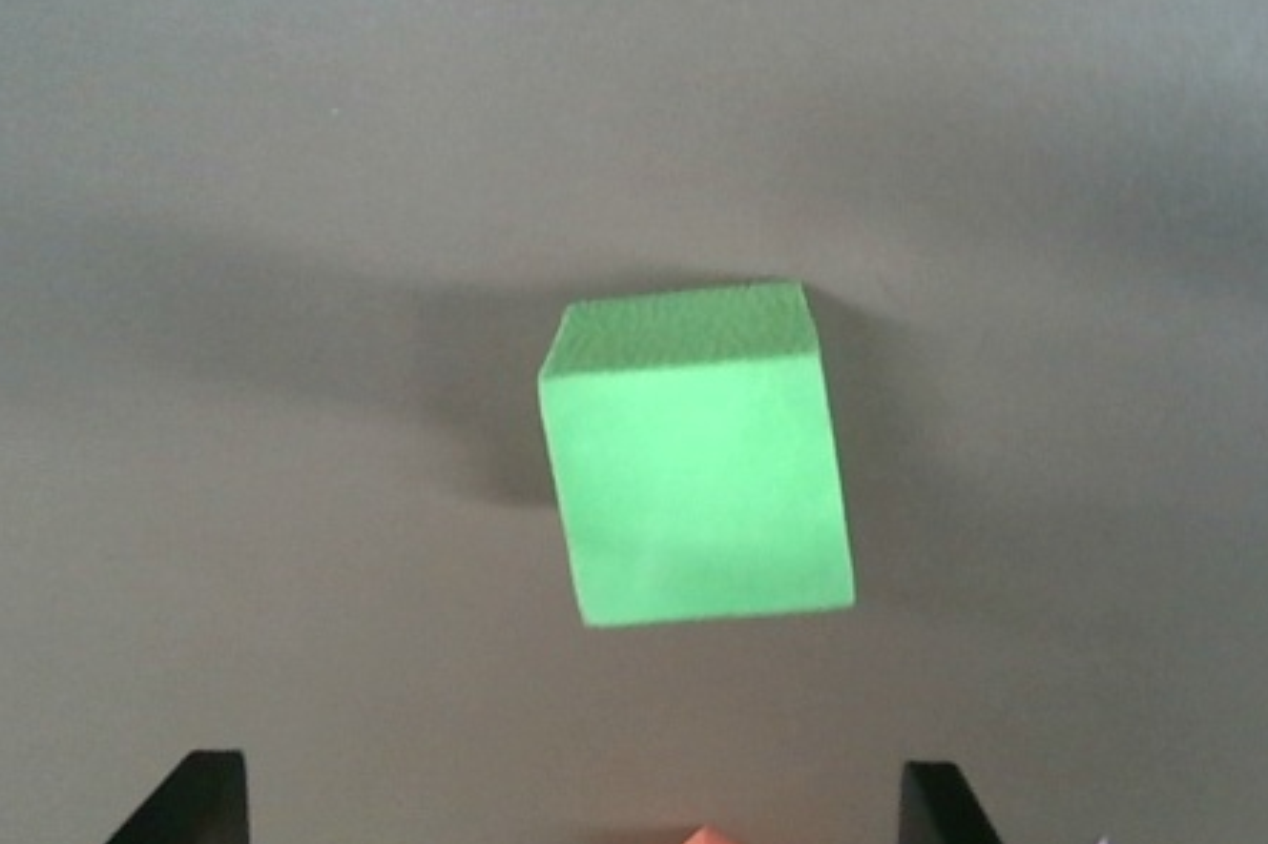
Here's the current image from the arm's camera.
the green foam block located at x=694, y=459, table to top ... 61 millimeters.
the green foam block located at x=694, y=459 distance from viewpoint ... 232 millimeters.
